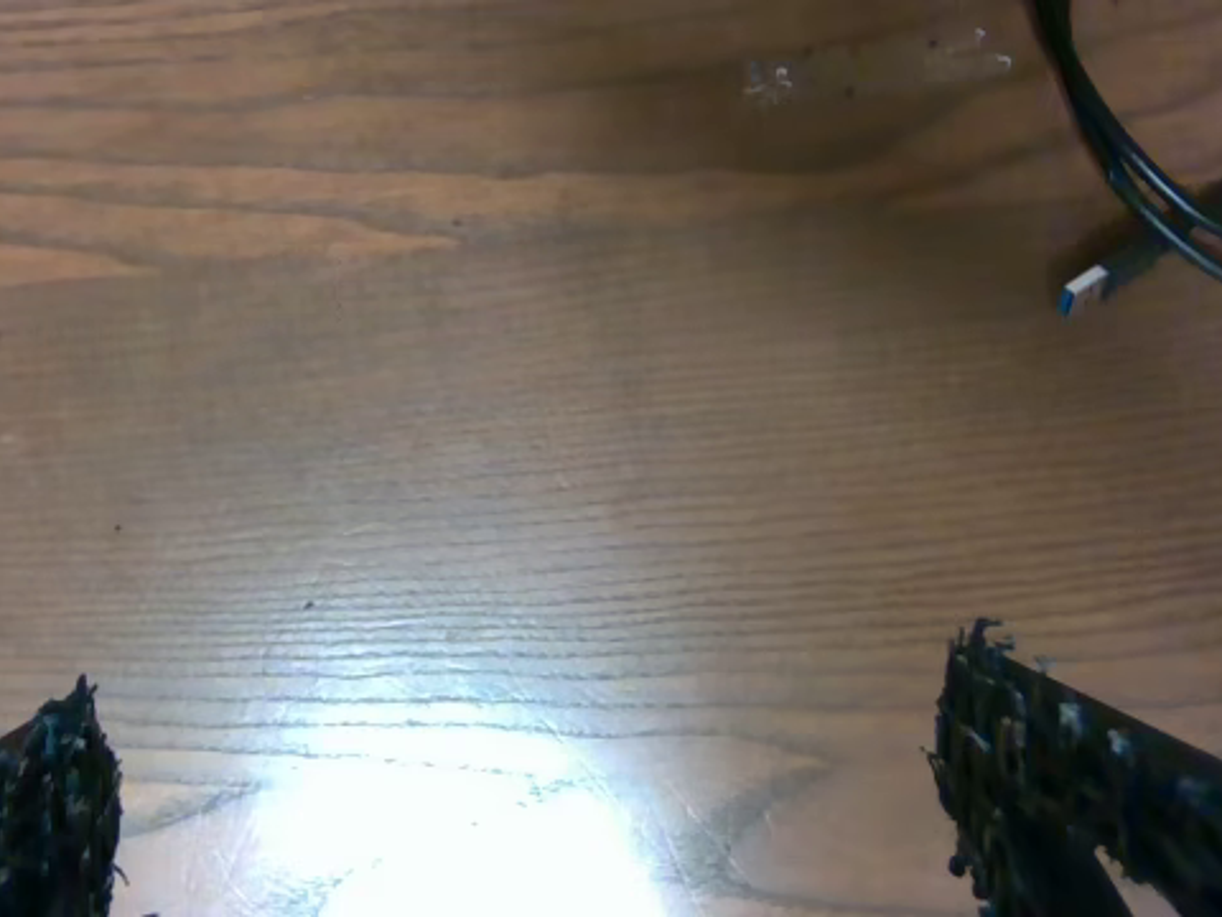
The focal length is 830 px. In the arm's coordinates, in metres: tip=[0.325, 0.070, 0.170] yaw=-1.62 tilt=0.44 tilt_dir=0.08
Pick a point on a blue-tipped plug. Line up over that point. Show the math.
Blue-tipped plug: at (1080, 291)
Going straight down, the gripper lands at: (533, 566)
Offset right in the image ≈ 0.168 m
Offset up in the image ≈ 0.088 m
Image right, in the arm's axes = (cos(yaw), sin(yaw)) = (cos(-1.62), sin(-1.62)) = (-0.049, -0.999)
Image up, in the arm's axes = (-sin(yaw), cos(yaw)) = (0.999, -0.049)
Move = offset right * image right + offset up * image up = 0.168 * (-0.049, -0.999) + 0.088 * (0.999, -0.049) = (0.080, -0.172) m
Target = tip + move = (0.325, 0.070) + (0.080, -0.172) = (0.405, -0.102) m
Length of the move = sqrt(0.080^2 + (-0.172)^2) = 0.190 m
Lined up already (within 0.02 m)? 0.190 >= 0.02, so no
